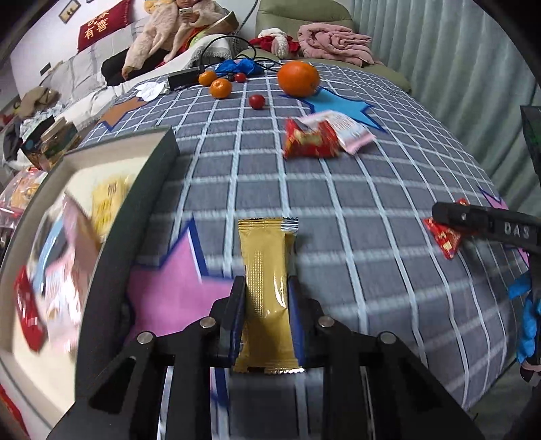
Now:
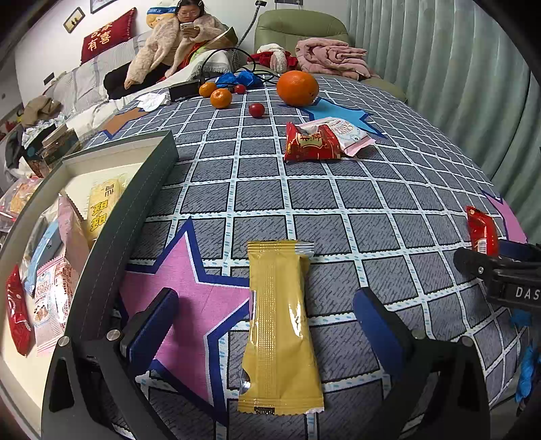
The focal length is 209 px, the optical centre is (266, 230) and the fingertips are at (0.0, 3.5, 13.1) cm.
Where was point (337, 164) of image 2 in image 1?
[336, 161]
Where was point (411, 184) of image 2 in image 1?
[407, 186]
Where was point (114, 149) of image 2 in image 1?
[114, 146]
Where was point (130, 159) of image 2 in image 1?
[131, 155]
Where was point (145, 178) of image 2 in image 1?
[148, 177]
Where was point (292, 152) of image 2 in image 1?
[292, 148]
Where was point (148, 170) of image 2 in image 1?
[150, 169]
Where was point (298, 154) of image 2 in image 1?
[297, 151]
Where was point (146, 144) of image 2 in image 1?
[147, 140]
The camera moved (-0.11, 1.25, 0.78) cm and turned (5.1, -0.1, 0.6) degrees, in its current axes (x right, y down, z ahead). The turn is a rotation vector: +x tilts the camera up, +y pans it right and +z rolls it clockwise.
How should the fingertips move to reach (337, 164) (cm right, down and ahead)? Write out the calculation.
In image 1: (336, 161)
Lens distortion: small
Corrected for the turn = (336, 161) rotated by (-5.1, 0.1, -0.6) degrees = (334, 180)
Parallax in y = 180 − 164 = 16 px
Pixels from centre = 180 − 230 = -50 px
Depth = (focal length × move down − pixels from centre × move ahead) ÷ parallax = (209 × 1.25 − (-50) × 0.78) ÷ 16 = (261.25 − (-39)) ÷ 16 = 300.25 ÷ 16 = 18.8 cm
Right of the camera ≈ 7.0 cm
Down from the camera ≈ -6.5 cm
From the fingertips = (right, down, depth) − fingertips = (7.0, -6.5, 18.8) − (0.0, 3.5, 13.1) = (7.0, -10.0, 5.7) cm
Between the fingers? no
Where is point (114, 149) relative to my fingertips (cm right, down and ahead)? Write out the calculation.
In image 1: (114, 146)
Lens distortion: too large to triangulate
Depth ≈ 18.5 cm
Right of the camera ≈ -18.0 cm
Down from the camera ≈ -9.6 cm
From the fingertips = (right, down, depth) − fingertips = (-18.0, -9.6, 18.5) − (0.0, 3.5, 13.1) = (-18.0, -13.1, 5.4) cm
Between the fingers? no
